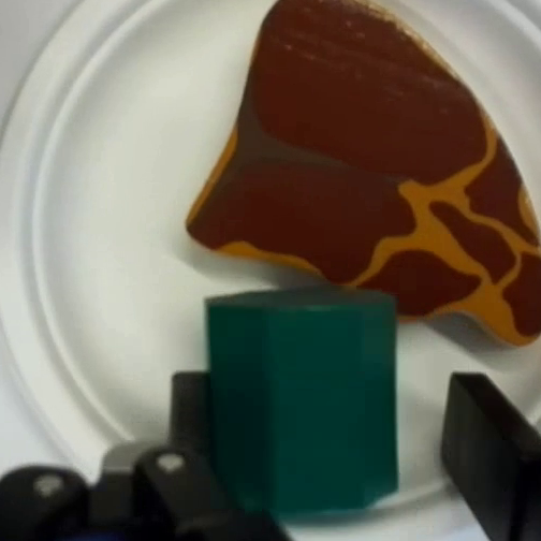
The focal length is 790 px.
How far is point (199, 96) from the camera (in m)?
0.189
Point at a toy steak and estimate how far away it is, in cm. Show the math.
Pixel: (369, 158)
Edges: (239, 108), (532, 213)
Size in pixels = √((532 − 239)² + (213 − 108)²) = 311 px
True size ≈ 6.9 cm
Depth = focal length × true size ÷ size in pixels = 790 × 6.9 ÷ 311 = 17.5 cm
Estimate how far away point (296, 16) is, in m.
0.180
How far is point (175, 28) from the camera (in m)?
0.184
